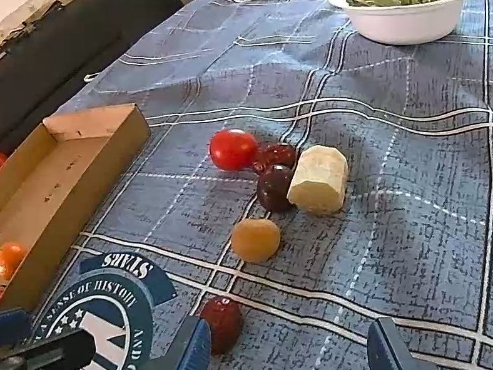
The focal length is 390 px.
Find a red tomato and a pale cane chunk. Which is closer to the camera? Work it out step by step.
Red tomato: at (233, 146), depth: about 26.9 cm
Pale cane chunk: at (320, 178), depth: about 21.3 cm
Depths: 21.3 < 26.9
Answer: pale cane chunk
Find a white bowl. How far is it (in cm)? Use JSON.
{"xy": [434, 19], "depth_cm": 29.2}
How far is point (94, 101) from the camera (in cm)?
48.7
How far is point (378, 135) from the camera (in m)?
0.24
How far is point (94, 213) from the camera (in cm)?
31.7
